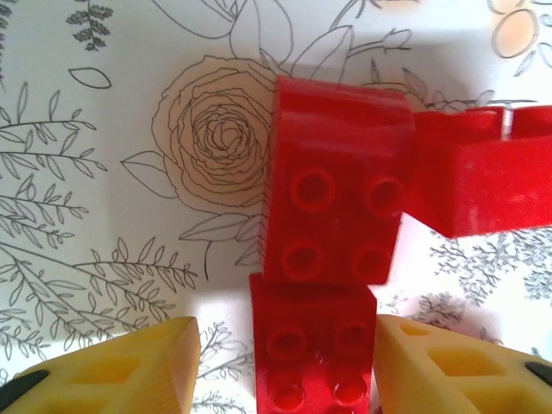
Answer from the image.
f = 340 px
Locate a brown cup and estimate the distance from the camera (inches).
No brown cup in view, so I can't say.

Roughly how far is the spot at (38, 211) from the spot at (156, 241) in the actual scene (inches)? Tell me briefly.
Straight line: 1.2 inches.

Give a pixel on a red lego, and its distance along the optical axis in inches.
(312, 354), 3.4 inches

